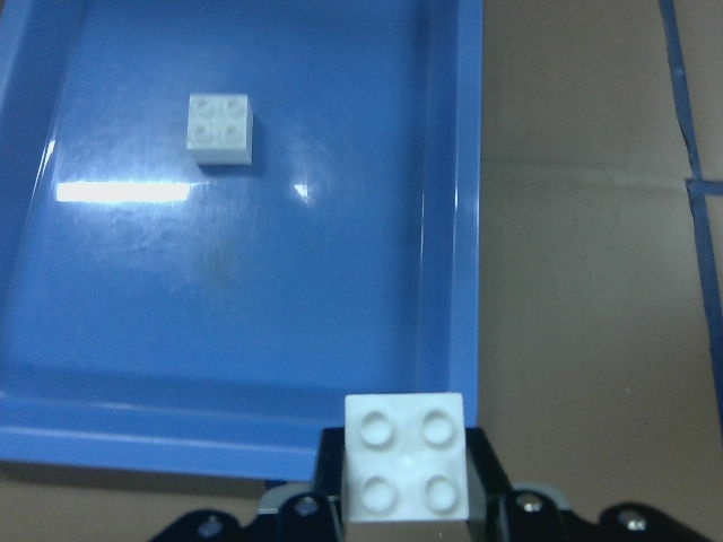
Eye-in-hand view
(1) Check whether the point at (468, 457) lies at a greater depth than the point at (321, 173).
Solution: no
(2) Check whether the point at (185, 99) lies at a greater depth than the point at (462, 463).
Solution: yes
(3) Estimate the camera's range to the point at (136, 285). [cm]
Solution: 28.0 cm
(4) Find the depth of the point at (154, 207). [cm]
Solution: 29.2 cm
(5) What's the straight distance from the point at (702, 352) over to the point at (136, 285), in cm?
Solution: 31.0 cm
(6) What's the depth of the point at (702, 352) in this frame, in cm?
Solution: 28.8 cm
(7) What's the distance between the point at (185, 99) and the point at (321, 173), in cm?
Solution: 9.2 cm
